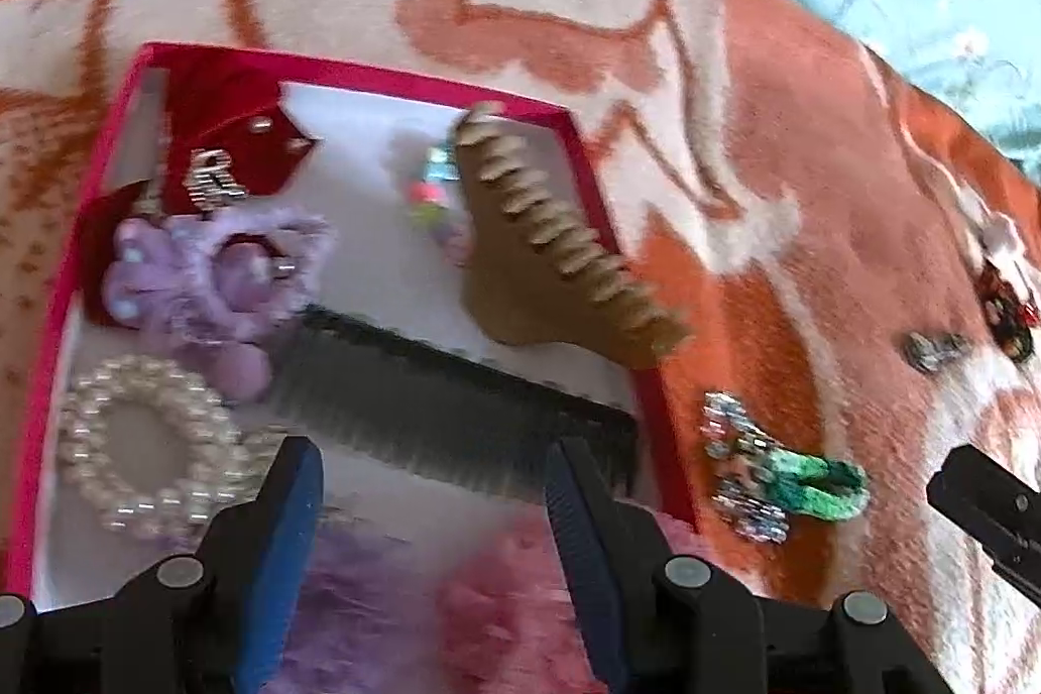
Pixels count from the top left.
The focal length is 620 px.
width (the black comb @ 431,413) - 4.4 centimetres
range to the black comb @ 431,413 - 20.8 centimetres
